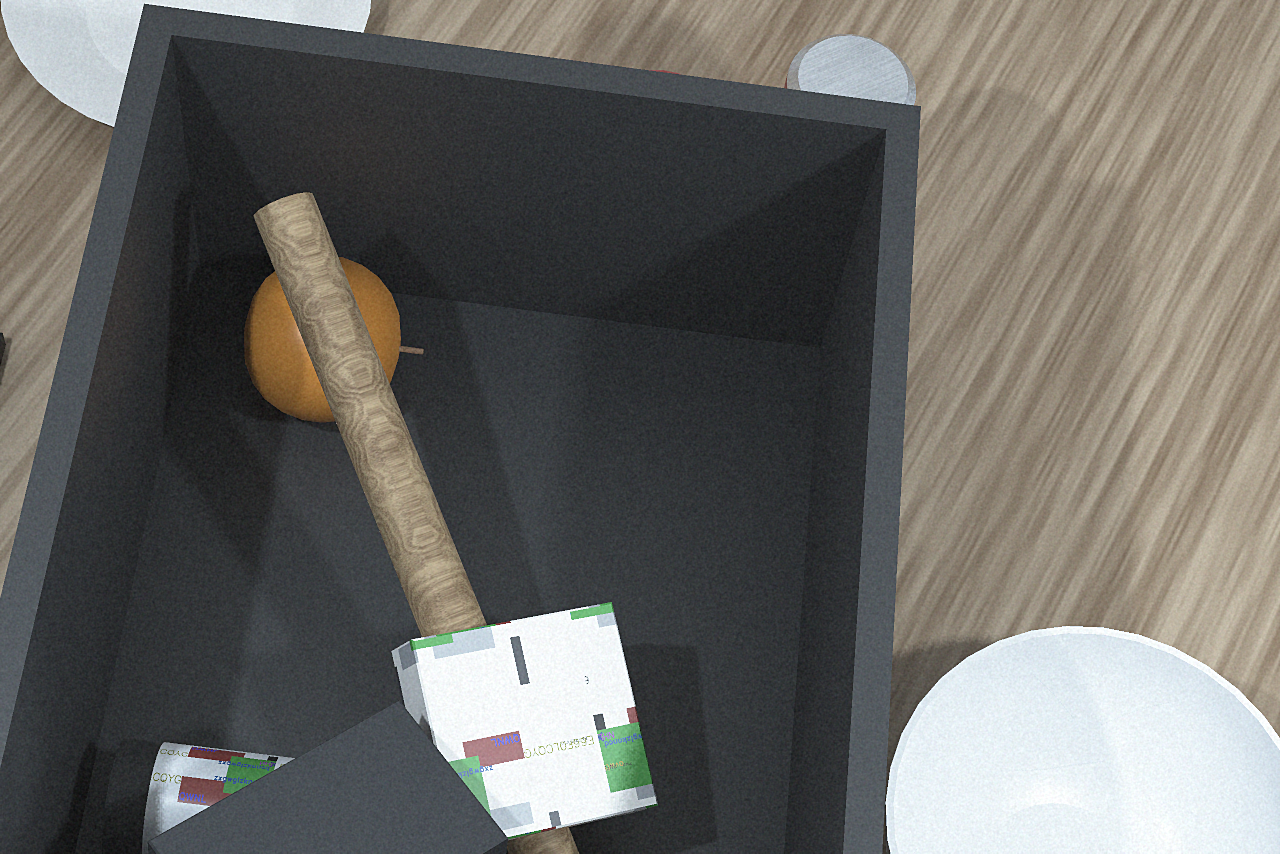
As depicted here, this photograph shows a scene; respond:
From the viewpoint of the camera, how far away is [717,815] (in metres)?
0.996

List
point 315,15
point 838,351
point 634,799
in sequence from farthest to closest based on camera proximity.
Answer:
1. point 315,15
2. point 838,351
3. point 634,799

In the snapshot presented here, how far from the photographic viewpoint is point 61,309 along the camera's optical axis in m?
1.082

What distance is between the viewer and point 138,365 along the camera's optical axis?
3.178 ft

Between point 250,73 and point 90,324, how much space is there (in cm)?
13.5

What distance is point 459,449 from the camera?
106.3 centimetres

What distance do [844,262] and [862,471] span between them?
0.554 ft

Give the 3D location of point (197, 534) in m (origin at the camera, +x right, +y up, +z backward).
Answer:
(-0.183, -0.044, -1.034)

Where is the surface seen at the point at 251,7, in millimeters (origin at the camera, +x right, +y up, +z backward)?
(-181, 195, -1162)

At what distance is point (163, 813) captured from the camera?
928mm

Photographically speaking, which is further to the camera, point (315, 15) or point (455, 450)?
point (315, 15)

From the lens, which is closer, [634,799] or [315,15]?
[634,799]

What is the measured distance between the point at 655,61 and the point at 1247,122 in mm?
283

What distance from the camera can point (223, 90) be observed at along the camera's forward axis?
3.204 ft

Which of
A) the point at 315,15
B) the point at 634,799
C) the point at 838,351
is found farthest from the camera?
the point at 315,15

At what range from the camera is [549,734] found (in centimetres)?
93.2

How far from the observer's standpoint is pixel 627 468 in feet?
3.498

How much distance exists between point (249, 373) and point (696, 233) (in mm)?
194

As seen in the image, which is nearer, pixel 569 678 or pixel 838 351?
pixel 569 678

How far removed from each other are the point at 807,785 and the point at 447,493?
0.212 meters

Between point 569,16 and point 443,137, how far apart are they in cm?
21.2

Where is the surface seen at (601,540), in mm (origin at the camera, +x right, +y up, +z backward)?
(-16, -48, -1049)

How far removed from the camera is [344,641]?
3.337 ft
